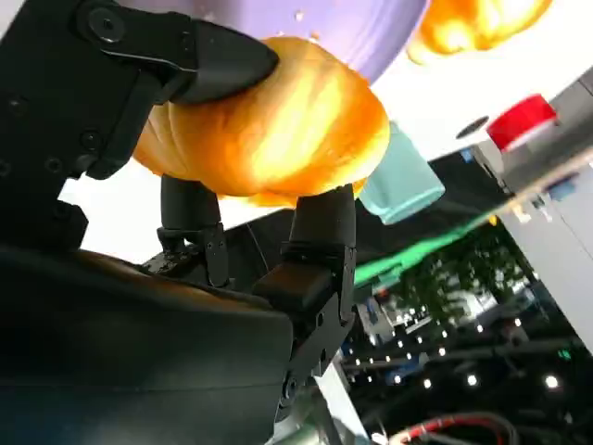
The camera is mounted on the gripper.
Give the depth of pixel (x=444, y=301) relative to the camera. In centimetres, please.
I'd say 372 cm.
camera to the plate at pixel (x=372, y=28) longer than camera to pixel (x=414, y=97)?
no
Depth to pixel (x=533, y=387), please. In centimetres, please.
Roughly 373 cm from the viewpoint.
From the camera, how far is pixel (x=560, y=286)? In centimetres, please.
The camera is 213 cm from pixel (x=560, y=286).
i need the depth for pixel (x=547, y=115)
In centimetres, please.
Pixel (x=547, y=115) sits about 56 cm away.
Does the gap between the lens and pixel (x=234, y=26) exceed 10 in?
no
